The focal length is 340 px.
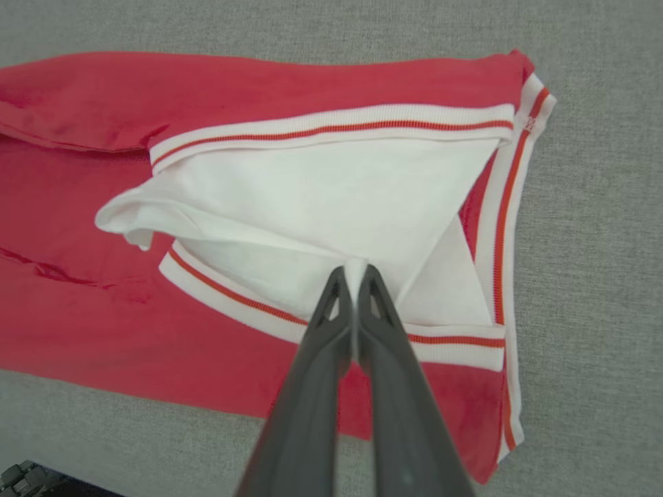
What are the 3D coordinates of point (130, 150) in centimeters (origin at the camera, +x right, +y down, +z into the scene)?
(-11.2, -5.5, 19.0)

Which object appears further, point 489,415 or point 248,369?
point 248,369

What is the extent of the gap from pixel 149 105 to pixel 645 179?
0.766 feet

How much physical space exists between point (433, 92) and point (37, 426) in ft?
0.92

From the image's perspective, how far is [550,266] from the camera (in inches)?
5.76

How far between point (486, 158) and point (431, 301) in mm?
59

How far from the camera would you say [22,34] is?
0.744 feet

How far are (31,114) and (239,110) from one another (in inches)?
4.66

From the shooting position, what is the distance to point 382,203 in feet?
0.43

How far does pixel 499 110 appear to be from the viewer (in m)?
0.12

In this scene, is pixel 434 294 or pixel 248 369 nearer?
pixel 434 294

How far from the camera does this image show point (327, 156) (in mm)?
135

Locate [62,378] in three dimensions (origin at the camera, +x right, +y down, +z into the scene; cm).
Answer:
(-14.9, 7.2, 18.7)

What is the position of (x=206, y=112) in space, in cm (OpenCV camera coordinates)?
(-5.9, -6.4, 16.1)

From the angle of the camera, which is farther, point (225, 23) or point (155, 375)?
point (225, 23)

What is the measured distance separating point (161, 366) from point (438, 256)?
0.14 metres

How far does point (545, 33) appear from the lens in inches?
6.35

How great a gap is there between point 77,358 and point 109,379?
0.02 metres

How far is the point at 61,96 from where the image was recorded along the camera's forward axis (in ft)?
0.56

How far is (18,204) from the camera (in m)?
0.21

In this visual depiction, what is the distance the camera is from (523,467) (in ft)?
0.47
